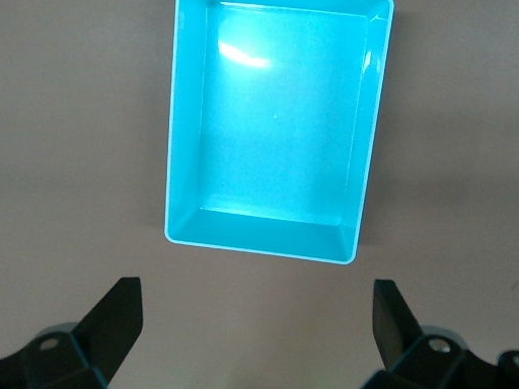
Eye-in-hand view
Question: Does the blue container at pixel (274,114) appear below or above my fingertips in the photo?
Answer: Above

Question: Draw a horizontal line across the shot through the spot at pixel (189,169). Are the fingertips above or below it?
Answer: Below

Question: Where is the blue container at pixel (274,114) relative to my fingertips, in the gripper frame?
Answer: Left 0.1 cm, up 8.2 cm, forward 40.0 cm

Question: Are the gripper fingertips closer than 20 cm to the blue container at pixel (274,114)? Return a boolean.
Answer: False

